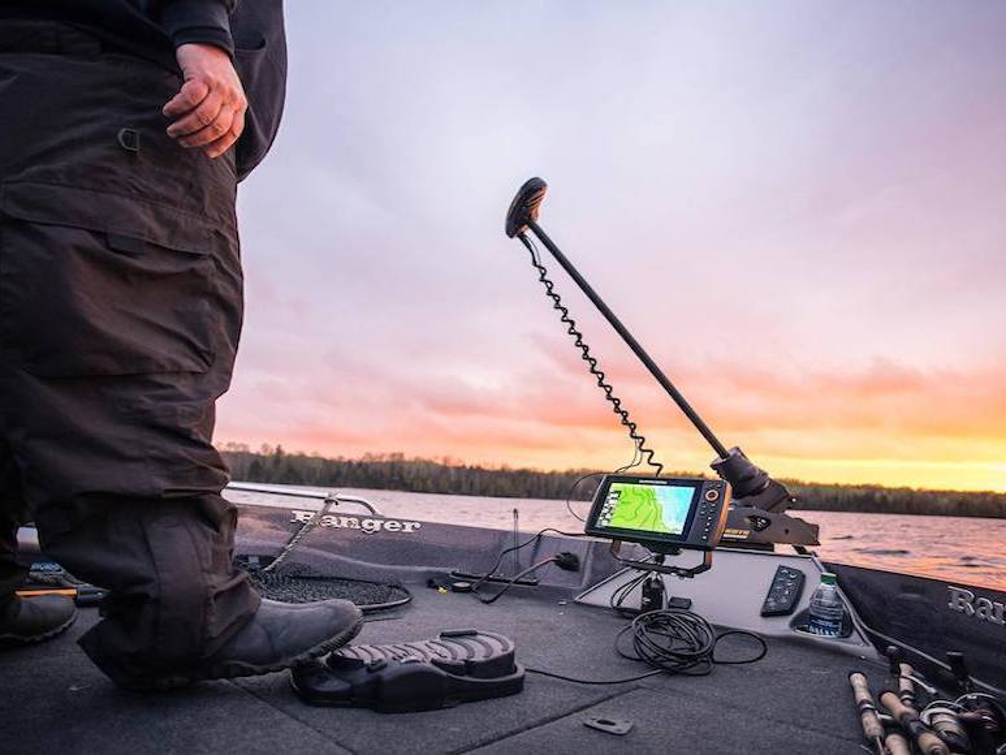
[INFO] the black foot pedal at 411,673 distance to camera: 947 mm
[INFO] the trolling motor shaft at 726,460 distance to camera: 1758 mm
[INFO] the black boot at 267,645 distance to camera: 934 mm
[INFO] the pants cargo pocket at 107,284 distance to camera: 826 mm
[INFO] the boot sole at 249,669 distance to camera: 921 mm
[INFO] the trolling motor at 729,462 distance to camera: 1754 mm
